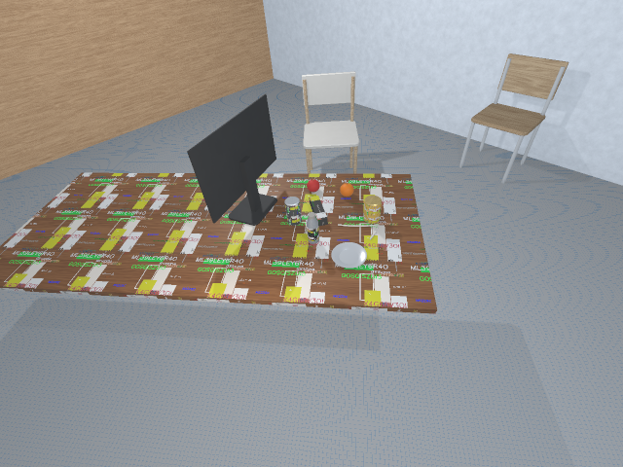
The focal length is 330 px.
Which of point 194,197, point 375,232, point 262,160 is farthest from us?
point 194,197

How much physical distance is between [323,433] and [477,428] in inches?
27.24

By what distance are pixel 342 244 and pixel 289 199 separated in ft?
1.001

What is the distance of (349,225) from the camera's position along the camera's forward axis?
1.456 metres

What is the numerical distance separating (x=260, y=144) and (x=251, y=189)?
21.6 cm

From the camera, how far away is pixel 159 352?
183.5 cm

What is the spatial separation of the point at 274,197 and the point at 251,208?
13.8 cm

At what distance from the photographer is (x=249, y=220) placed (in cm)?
152.1

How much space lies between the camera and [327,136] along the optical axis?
2.601m

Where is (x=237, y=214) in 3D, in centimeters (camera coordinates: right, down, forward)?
(-35.7, -9.1, 155.9)

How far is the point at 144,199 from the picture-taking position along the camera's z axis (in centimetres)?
171.6

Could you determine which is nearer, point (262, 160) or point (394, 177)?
point (262, 160)

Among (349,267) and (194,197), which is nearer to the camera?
(349,267)

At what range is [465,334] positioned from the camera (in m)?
1.794

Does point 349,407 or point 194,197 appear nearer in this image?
point 349,407

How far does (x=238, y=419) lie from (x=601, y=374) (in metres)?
1.778

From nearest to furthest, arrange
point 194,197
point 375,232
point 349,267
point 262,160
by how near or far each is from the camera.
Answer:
point 349,267, point 375,232, point 262,160, point 194,197

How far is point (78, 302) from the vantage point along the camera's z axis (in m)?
2.136

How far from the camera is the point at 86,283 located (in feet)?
4.318

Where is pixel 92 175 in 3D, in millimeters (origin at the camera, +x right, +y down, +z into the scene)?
(-1298, -344, 1933)

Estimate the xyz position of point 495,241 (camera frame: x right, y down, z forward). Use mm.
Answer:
(1291, 58, 2278)

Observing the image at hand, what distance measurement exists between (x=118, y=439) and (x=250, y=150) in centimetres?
148.3

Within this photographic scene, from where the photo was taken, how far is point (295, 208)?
4.658ft
